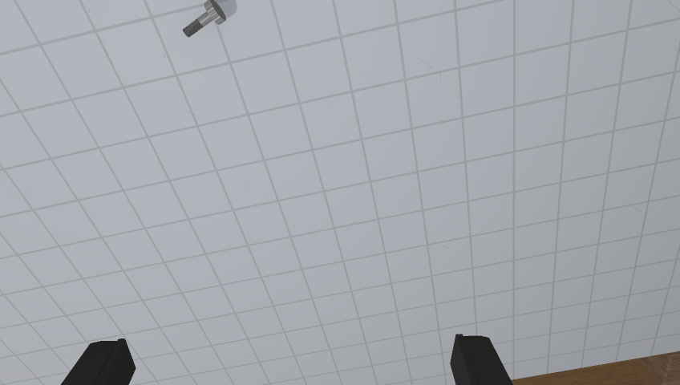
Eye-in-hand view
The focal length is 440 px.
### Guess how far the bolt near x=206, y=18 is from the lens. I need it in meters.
Depth: 0.350 m.

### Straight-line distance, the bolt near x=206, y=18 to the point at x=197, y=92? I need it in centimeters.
I'd say 7.0 cm.

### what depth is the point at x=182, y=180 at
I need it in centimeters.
The camera is 44.2 cm from the point at x=182, y=180.

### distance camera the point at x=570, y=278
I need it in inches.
It's about 21.4 in away.

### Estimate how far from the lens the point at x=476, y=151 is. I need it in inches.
Estimated at 17.4 in.

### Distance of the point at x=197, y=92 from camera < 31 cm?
No.

